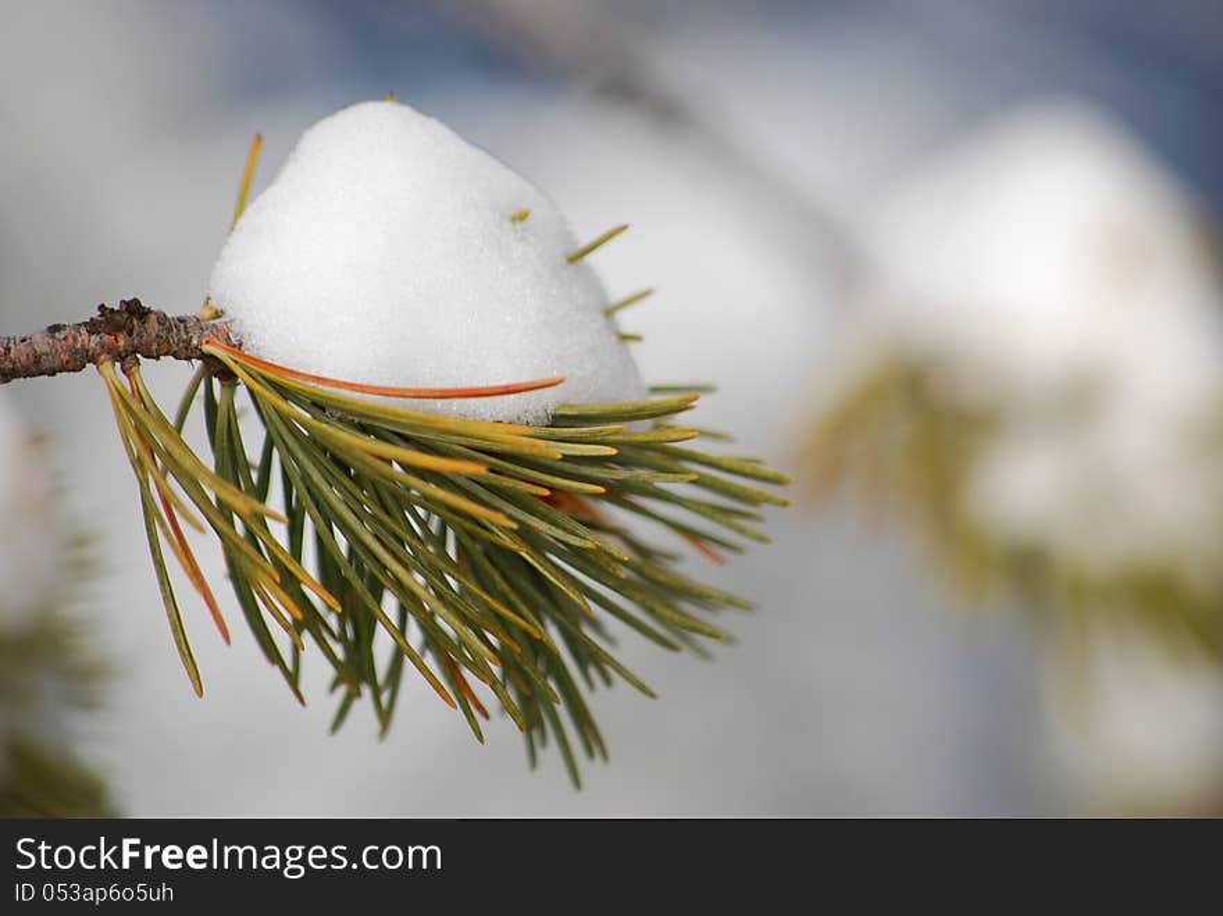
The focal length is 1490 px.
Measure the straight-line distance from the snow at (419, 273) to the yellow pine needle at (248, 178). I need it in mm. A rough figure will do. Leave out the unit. 30
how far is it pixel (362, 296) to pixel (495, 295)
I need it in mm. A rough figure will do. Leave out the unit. 15
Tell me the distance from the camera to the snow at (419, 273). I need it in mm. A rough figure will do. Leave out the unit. 164
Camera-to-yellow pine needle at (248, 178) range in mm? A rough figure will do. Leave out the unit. 179
